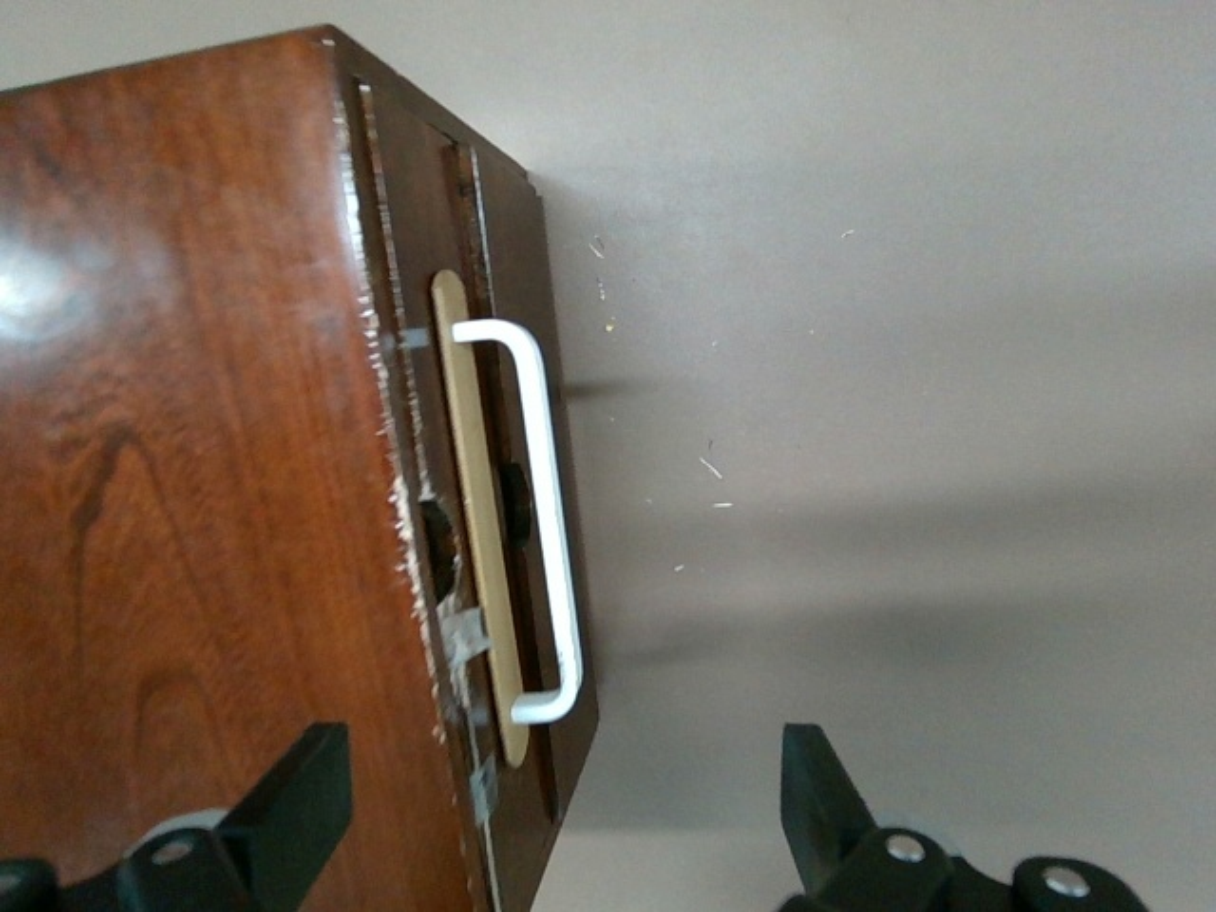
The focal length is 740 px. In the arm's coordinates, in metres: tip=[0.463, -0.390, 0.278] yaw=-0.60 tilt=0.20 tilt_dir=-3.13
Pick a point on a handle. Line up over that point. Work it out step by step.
Handle: at (542, 707)
Spot straight below the gripper: (675, 472)
Error right in the image ≈ -0.041 m
Error up in the image ≈ -0.064 m
Image right, in the arm's axes = (cos(yaw), sin(yaw)) = (cos(-0.60), sin(-0.60)) = (0.825, -0.565)
Image up, in the arm's axes = (-sin(yaw), cos(yaw)) = (0.565, 0.825)
Move = error right * image right + error up * image up = -0.041 * (0.825, -0.565) + (-0.064) * (0.565, 0.825) = (-0.070, -0.030) m
Goal = tip + move = (0.463, -0.390) + (-0.070, -0.030) = (0.393, -0.420) m
Distance to move = sqrt((-0.070)^2 + (-0.030)^2) = 0.076 m
Lined up before moving (within 0.02 m)? 0.076 >= 0.02, so no
